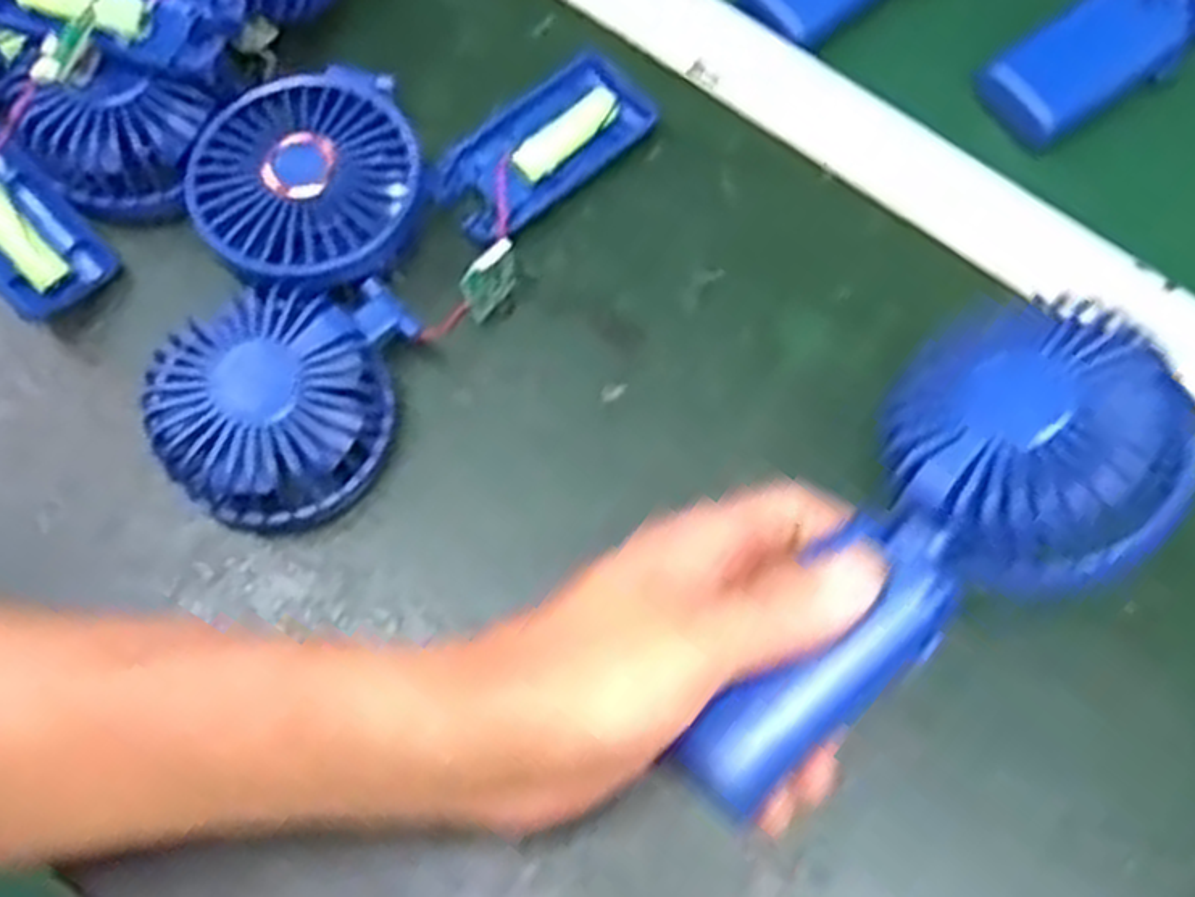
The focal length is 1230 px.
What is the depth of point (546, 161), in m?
0.508
